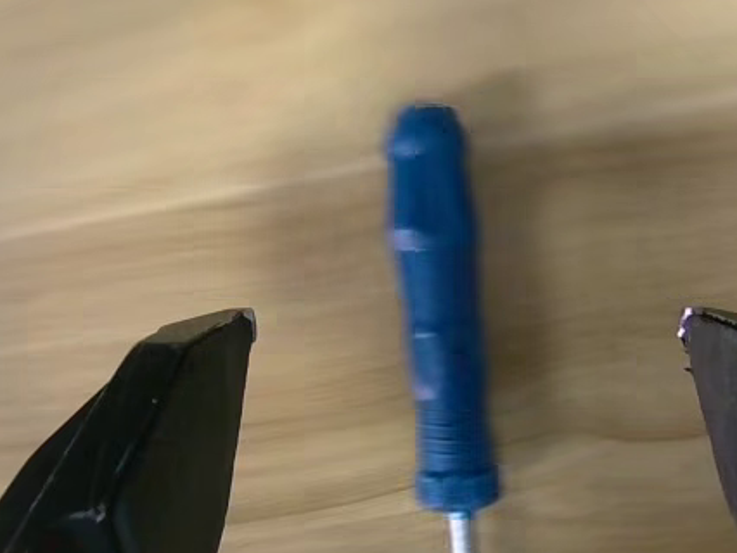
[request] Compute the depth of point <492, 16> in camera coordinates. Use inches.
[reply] approximately 6.2 in
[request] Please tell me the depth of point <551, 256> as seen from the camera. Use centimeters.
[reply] approximately 14.5 cm
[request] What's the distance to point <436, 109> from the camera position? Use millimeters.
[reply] approximately 144 mm
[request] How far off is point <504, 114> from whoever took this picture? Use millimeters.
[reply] approximately 153 mm
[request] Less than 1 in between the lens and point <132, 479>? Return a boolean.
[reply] false
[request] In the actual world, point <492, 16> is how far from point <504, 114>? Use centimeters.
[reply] approximately 2.5 cm
